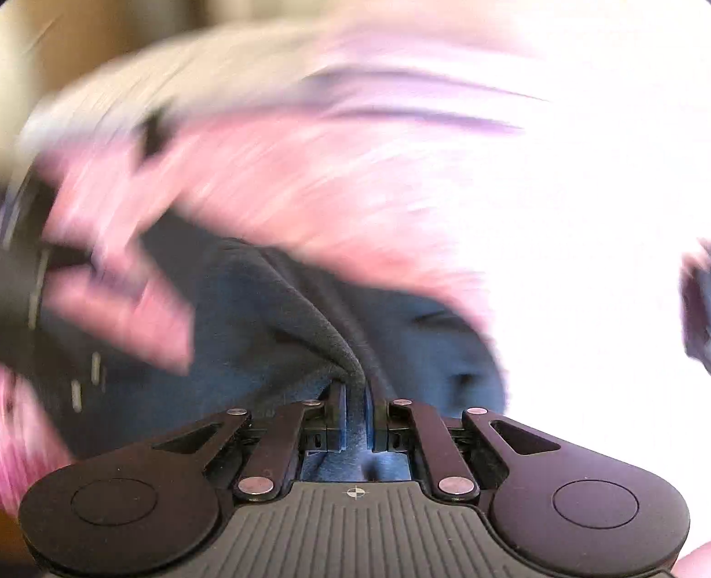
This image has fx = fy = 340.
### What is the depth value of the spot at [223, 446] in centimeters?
6.8 cm, roughly.

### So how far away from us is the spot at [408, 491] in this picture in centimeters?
The spot at [408, 491] sits about 5.5 cm away.

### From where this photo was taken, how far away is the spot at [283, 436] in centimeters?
It's about 7.5 cm away.

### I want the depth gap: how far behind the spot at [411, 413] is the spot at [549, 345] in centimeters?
25.0 cm more distance.

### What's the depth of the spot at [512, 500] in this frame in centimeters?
Maybe 4.9 cm.

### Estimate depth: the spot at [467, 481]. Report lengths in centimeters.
I'd estimate 5.6 cm.

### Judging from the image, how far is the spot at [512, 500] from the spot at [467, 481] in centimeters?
My estimate is 1.0 cm.

